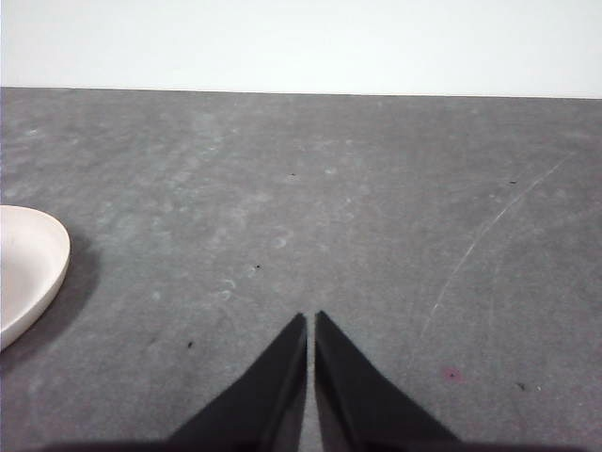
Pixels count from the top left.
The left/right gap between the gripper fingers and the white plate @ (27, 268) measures 23.2 centimeters left.
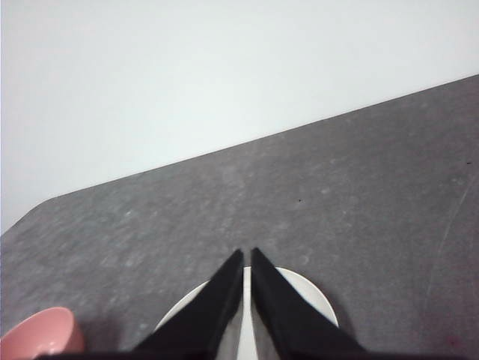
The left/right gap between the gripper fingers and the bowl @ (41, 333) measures 25.1 centimeters left.
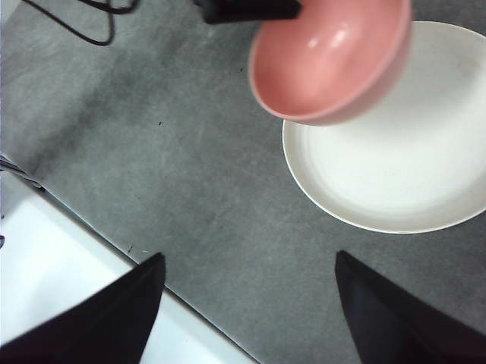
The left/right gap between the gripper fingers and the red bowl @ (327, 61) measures 6.6 centimeters right.
